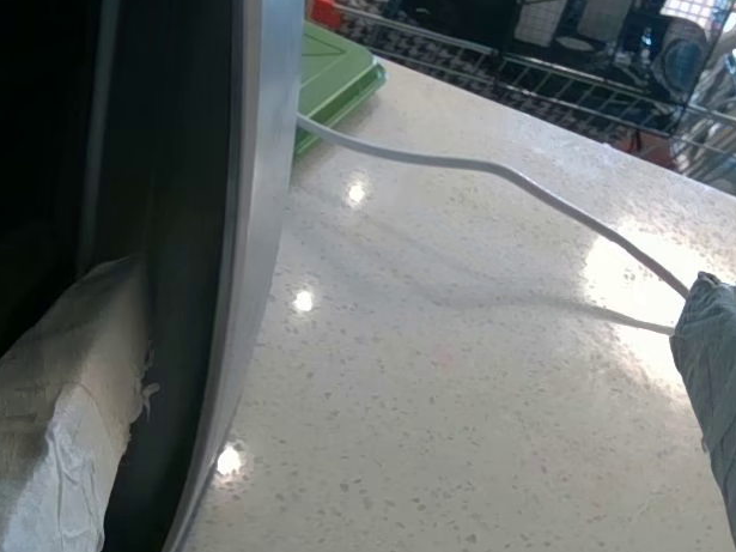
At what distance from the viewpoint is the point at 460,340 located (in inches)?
17.42

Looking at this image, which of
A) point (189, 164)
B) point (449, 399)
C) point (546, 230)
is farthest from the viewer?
point (546, 230)

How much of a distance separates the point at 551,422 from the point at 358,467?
4.75 inches

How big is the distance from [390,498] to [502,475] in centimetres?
6.3

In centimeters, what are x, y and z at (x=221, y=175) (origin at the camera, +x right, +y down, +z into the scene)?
(-2.2, -1.5, 11.9)

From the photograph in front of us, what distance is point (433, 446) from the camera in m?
0.373

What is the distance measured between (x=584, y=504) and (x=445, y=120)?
35.9 cm

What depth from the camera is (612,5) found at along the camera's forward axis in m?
1.085

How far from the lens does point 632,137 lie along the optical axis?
3.588 ft

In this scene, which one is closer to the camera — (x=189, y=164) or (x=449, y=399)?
(x=189, y=164)

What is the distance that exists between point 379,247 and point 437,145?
0.143 metres

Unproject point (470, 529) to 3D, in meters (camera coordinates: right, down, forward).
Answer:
(0.046, 0.113, 0.337)

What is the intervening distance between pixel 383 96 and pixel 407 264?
209 millimetres

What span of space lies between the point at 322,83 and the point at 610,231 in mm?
234

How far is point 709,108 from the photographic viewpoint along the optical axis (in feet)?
3.442

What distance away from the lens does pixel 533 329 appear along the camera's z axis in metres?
0.467

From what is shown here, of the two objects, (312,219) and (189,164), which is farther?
(312,219)

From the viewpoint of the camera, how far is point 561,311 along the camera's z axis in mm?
487

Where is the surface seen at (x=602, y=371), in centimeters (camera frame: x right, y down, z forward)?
(13.8, 5.7, 45.5)

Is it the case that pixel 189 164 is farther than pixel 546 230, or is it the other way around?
pixel 546 230

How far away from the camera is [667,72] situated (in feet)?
3.347

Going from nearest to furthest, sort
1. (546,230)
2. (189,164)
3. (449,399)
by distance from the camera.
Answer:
1. (189,164)
2. (449,399)
3. (546,230)

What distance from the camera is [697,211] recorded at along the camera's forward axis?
0.651 m
